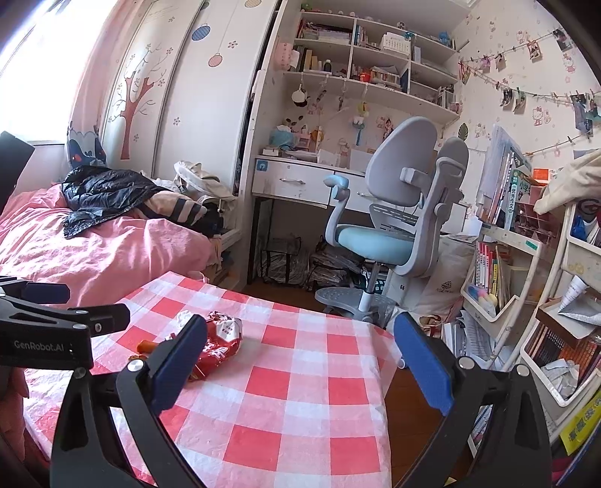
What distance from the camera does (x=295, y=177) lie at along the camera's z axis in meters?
1.138

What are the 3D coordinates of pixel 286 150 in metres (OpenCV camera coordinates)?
(-0.076, -0.555, 1.175)

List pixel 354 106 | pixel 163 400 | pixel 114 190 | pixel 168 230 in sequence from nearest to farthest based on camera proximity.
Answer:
pixel 163 400 < pixel 168 230 < pixel 114 190 < pixel 354 106

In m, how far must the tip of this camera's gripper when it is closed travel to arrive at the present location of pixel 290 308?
0.362

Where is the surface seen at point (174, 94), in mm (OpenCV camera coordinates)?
(-768, -964, 1010)

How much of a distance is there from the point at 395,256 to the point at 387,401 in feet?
1.812

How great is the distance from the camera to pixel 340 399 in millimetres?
268

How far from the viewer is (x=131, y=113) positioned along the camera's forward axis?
102.6 centimetres

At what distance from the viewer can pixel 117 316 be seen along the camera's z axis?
0.108 meters

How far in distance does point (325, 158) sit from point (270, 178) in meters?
0.313

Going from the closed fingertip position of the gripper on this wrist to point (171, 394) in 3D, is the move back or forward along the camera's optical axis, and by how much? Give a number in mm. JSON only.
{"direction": "back", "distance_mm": 63}

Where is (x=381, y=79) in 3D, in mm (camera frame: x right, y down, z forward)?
(580, -1235, 1226)

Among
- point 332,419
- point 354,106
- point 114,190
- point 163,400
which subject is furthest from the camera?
point 354,106

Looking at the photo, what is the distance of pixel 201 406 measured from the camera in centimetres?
21.9

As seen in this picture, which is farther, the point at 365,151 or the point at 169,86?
the point at 365,151

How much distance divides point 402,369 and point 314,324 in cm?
72.4

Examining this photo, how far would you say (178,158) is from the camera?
1.128 meters

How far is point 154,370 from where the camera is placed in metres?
0.063

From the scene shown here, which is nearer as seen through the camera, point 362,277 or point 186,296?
point 186,296

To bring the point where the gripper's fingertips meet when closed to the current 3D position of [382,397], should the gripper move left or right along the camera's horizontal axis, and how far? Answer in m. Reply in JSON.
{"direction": "right", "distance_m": 0.117}

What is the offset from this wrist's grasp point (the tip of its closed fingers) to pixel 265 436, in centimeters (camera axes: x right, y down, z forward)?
(-4.1, 17.2, 7.1)

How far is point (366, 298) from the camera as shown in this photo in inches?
37.20

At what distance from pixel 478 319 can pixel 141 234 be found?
114.8cm

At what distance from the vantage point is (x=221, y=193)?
3.350 ft

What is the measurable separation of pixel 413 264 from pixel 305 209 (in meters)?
1.178

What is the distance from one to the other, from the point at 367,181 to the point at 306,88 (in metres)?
1.097

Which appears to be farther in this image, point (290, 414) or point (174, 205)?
point (174, 205)
